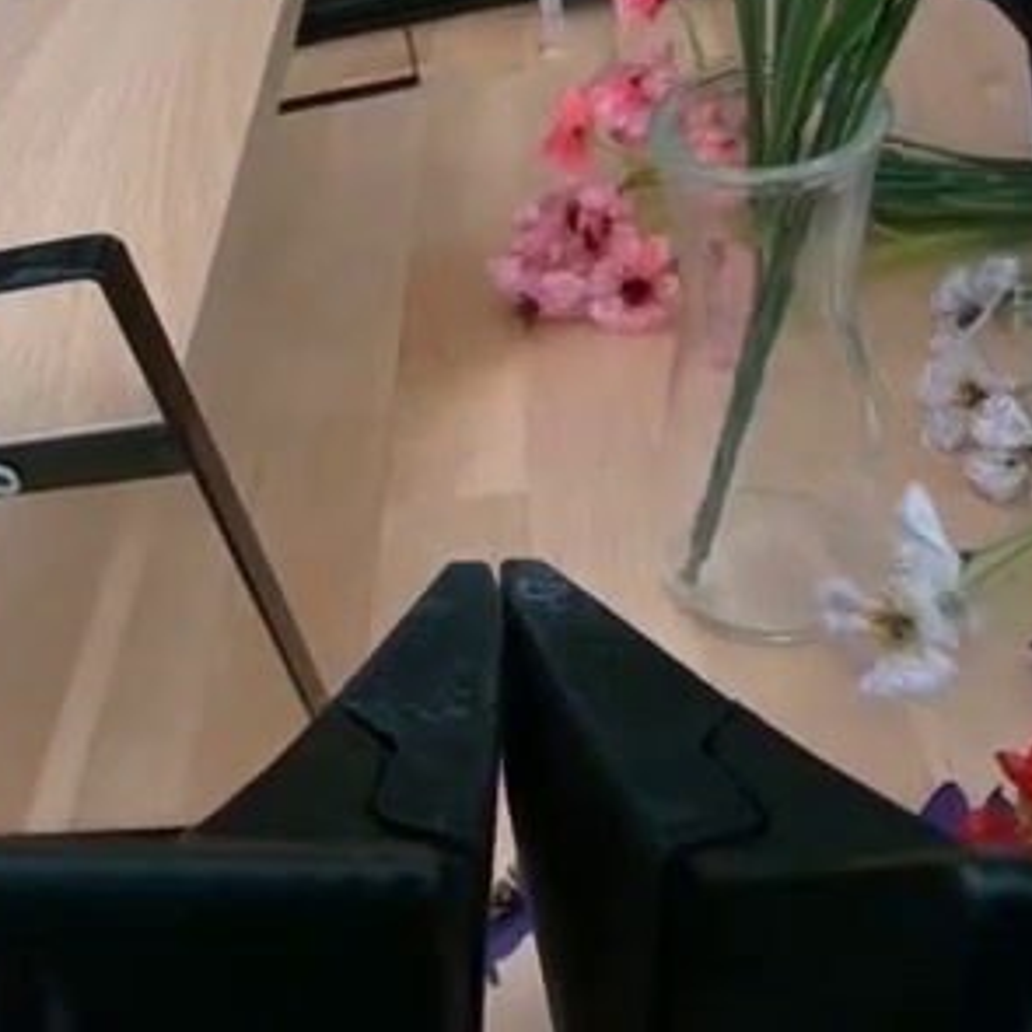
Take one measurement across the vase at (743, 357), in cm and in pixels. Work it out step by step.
Real span: about 4.3 cm
Endpoints: (674, 359), (867, 356)
Span in pixels = sqrt((867 - 674)^2 + (359 - 356)^2) = 193 px
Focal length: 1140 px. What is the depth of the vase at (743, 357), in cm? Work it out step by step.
Distance from the camera = focal length * real span / span in pixels = 1140 * 4.3 / 193 = 25.4 cm
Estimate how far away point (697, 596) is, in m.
0.316
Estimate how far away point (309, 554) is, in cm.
36.6
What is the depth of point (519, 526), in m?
0.353
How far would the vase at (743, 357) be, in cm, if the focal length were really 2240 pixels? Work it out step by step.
Distance from the camera = focal length * real span / span in pixels = 2240 * 4.3 / 193 = 49.9 cm
